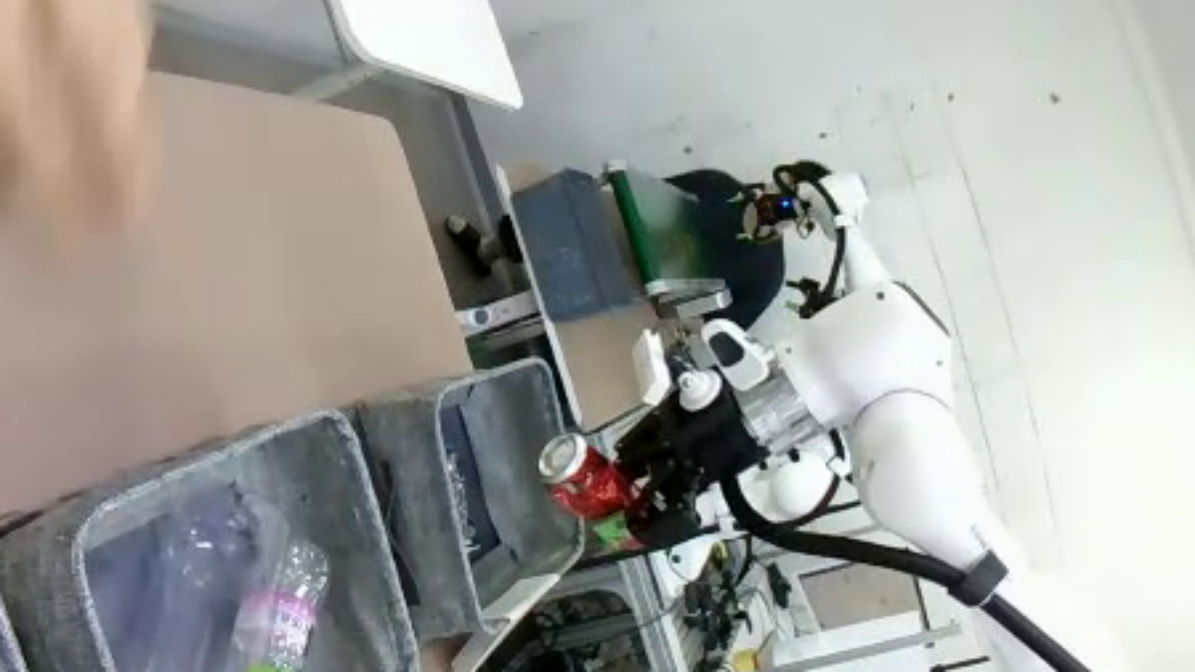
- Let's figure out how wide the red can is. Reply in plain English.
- Measured across, the red can comes to 56 mm.
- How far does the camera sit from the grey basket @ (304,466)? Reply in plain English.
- The camera is separated from the grey basket @ (304,466) by 695 mm.
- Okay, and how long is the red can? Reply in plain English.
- The estimate for the length of the red can is 87 mm.
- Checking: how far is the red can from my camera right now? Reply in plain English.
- Relative to the camera, the red can sits at a depth of 837 mm.
